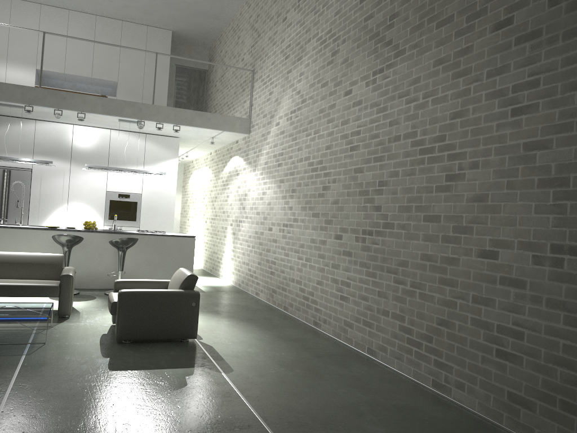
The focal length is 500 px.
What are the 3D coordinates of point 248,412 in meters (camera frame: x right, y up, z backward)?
(-0.28, -1.37, -3.50)

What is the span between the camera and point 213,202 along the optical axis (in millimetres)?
12157

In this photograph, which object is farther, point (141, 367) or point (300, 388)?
point (141, 367)

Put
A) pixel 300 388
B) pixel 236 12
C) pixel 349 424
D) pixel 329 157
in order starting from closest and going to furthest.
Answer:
1. pixel 349 424
2. pixel 300 388
3. pixel 329 157
4. pixel 236 12

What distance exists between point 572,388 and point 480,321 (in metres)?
0.83

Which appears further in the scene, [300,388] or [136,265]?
[136,265]

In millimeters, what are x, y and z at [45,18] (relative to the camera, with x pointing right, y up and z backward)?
(-5643, 4608, -11625)

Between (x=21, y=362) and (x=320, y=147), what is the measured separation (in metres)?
4.22

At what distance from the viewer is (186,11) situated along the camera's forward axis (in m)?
11.5

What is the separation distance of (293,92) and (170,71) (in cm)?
693

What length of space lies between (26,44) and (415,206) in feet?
34.9

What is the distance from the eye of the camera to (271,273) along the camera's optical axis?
8076 millimetres

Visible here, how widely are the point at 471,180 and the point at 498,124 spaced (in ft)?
1.55

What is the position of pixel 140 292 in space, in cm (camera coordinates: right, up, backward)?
(-152, -78, -513)

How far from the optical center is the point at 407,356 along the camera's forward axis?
461cm

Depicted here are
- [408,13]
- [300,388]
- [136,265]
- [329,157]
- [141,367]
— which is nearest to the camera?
[300,388]

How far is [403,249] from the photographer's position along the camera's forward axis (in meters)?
4.78

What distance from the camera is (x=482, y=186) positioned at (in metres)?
3.88

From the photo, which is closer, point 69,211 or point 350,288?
point 350,288

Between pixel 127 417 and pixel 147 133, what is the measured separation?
806cm

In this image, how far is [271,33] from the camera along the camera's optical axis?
893cm

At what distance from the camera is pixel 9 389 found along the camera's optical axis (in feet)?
11.8

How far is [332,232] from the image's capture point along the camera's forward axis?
6180 millimetres
